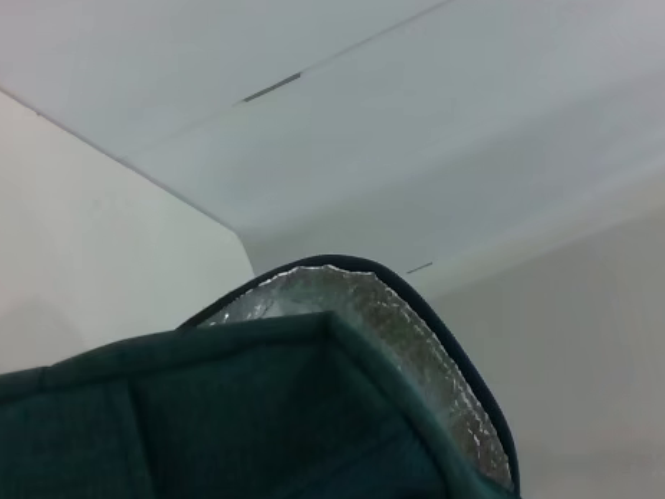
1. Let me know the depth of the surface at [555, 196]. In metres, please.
Roughly 1.09 m from the viewpoint.
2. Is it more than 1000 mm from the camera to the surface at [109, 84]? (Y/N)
N.
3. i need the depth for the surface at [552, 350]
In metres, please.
Around 1.41 m.
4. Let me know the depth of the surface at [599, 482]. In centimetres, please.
It's roughly 139 cm from the lens.
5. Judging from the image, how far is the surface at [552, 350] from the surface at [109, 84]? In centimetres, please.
roughly 105 cm
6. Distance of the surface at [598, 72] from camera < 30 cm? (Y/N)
N.
